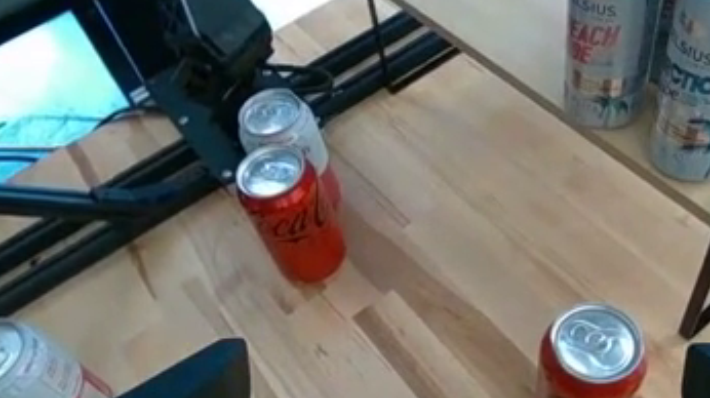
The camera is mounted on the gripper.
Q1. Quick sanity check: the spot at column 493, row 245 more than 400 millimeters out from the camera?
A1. yes

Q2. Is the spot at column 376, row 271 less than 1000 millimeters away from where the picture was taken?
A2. yes

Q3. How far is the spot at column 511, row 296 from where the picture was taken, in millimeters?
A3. around 550 millimeters

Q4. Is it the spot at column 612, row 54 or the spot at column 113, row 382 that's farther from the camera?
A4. the spot at column 113, row 382

